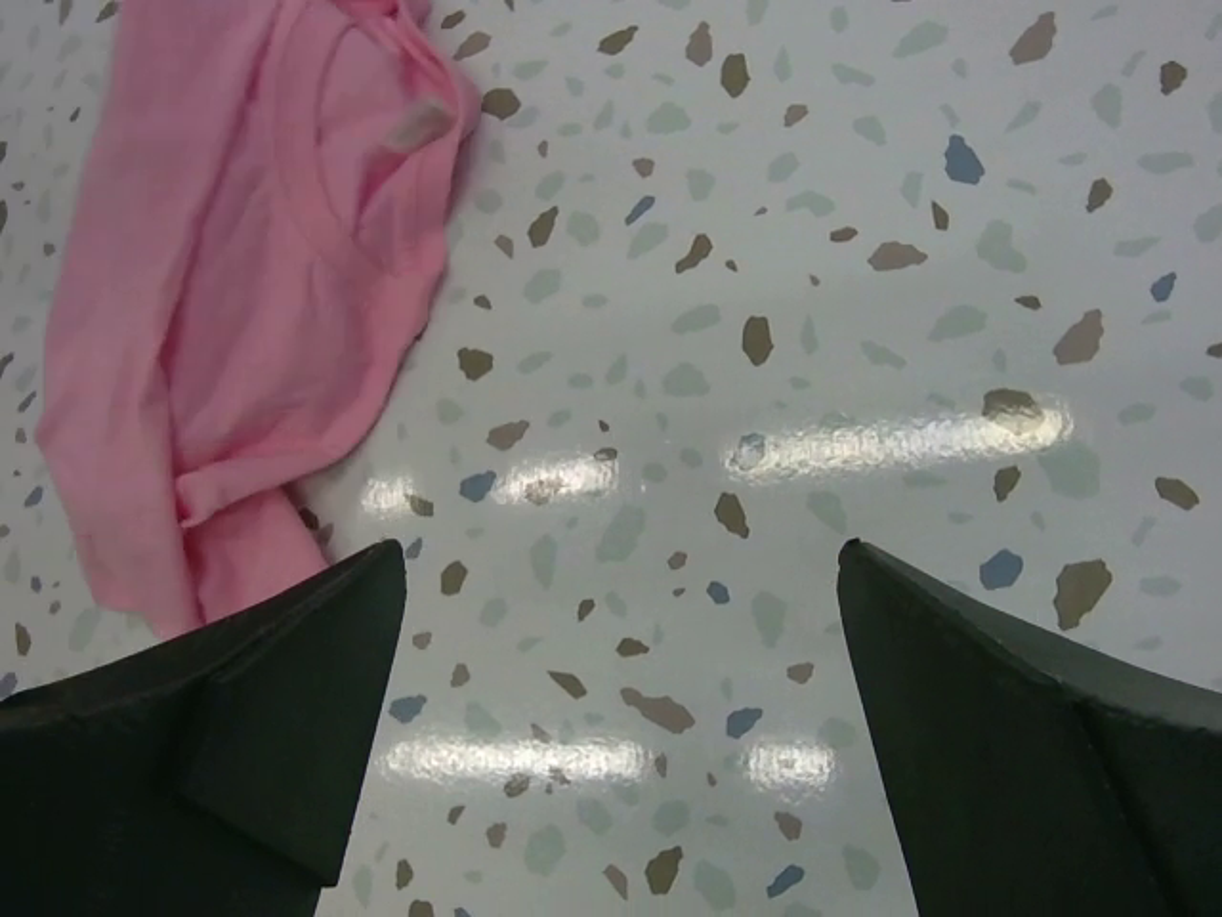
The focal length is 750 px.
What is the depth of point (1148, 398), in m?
0.26
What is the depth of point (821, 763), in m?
0.28
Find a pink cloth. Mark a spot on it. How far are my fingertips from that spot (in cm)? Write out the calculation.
Where the fingertips would meet: pixel (619, 561), depth ≈ 14.9 cm
Pink cloth: pixel (256, 258), depth ≈ 32.7 cm
Ahead = object depth − fingertip depth = 32.7 − 14.9 = 17.8 cm
Right of the fingertips ≈ -16.1 cm
Down from the fingertips ≈ -11.1 cm
Distance = √(ahead² + right² + down²) = √(17.8² + (-16.1)² + (-11.1)²) = 26.4 cm
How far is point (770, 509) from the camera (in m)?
0.29
